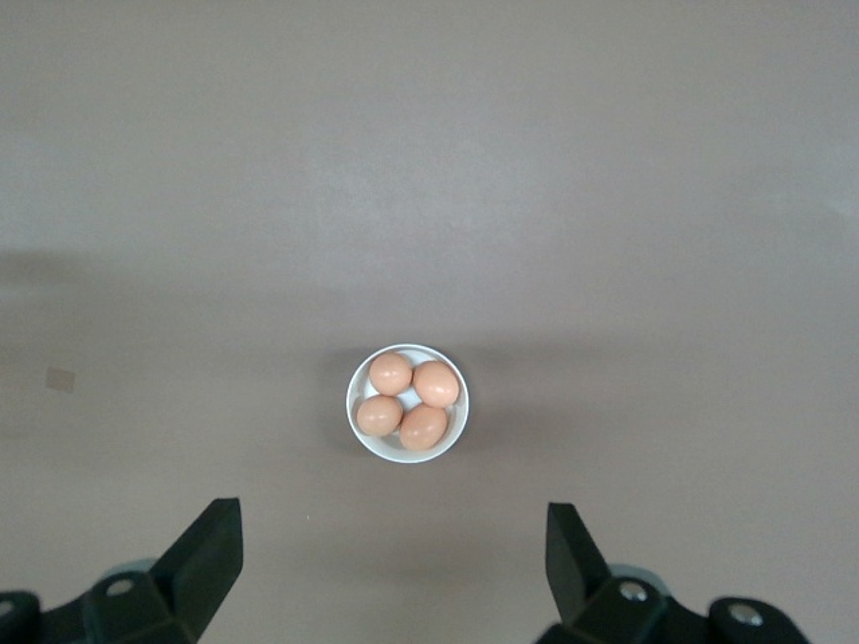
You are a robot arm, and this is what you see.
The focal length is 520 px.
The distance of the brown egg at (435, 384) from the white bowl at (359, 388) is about 7.8 cm.
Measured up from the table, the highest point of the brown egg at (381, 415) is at 5.3 cm.
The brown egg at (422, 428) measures 4.2 cm across.
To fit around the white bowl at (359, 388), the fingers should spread 12.0 cm.
